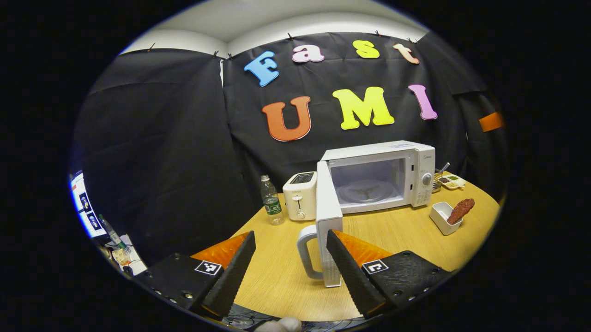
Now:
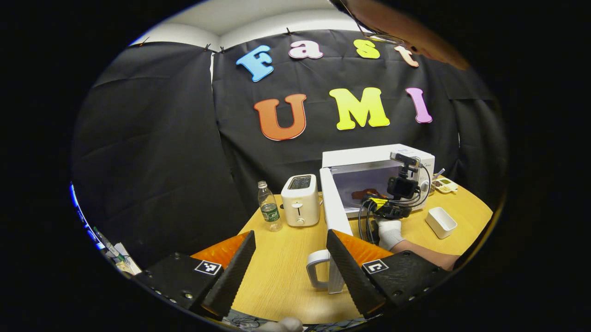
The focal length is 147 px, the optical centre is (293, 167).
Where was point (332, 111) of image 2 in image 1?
[336, 112]
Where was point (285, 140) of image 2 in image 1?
[292, 141]
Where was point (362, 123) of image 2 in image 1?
[366, 122]
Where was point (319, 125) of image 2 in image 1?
[324, 126]
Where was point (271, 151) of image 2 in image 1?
[279, 151]
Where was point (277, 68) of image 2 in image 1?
[282, 72]
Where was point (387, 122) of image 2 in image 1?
[391, 121]
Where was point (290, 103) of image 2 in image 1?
[295, 105]
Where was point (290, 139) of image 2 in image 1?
[296, 140]
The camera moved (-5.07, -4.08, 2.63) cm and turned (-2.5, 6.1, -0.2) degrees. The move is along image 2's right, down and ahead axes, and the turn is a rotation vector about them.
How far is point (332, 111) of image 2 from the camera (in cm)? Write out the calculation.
Same point in image 1: (336, 112)
Lens distortion: too large to triangulate
Estimated depth ~ 74.2 cm
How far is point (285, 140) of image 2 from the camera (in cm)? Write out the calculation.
Same point in image 1: (292, 141)
Lens distortion: small
Corrected for the turn = (292, 141) rotated by (2.5, -6.1, 0.2) degrees = (276, 134)
Parallax in x = 276 - 285 = -9 px, too small to triangulate
Estimated depth ~ 79.7 cm
